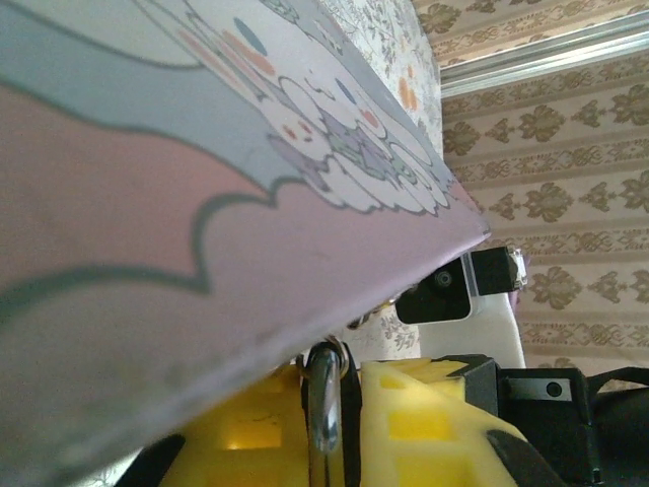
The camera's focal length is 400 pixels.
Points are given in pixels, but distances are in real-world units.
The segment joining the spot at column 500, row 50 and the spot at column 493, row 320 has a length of 26.3 in.
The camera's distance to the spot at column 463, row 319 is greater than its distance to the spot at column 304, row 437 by 5.0 in.
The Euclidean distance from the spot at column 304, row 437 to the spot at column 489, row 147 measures 29.1 in.
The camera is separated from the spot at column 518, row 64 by 26.9 in.
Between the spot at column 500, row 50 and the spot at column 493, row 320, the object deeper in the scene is the spot at column 500, row 50.
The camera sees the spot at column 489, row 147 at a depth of 28.0 in.
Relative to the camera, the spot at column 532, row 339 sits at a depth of 24.4 in.
